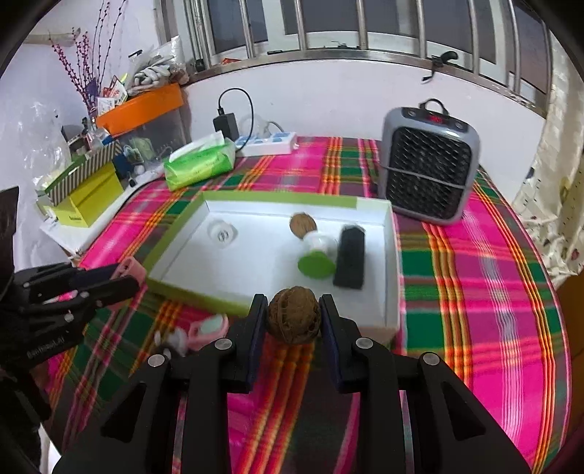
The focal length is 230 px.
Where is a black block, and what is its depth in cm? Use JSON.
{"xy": [350, 261], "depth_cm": 19.3}
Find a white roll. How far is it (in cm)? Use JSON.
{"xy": [222, 230], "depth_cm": 23.9}
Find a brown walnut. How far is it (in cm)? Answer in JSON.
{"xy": [293, 318], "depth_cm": 10.1}
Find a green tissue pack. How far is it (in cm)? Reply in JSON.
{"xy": [199, 166], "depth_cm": 37.3}
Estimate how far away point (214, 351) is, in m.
0.073
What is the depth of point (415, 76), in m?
0.332
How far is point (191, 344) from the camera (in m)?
0.153
